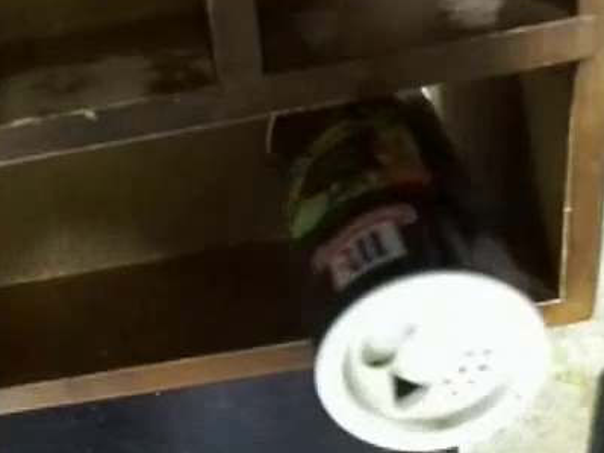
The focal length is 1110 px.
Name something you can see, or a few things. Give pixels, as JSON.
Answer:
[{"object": "brown wooden tray", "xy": [8, 149]}, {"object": "black shaker", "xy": [385, 209]}]

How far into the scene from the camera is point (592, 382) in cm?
123.0

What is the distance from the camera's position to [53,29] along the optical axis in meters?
0.231

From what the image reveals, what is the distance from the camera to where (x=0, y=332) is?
0.826 feet

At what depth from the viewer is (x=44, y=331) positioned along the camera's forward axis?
250 mm

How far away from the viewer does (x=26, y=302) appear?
0.847 ft

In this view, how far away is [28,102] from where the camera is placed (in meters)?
0.214

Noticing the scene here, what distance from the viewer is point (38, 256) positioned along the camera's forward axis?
0.261 m

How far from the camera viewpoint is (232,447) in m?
0.326
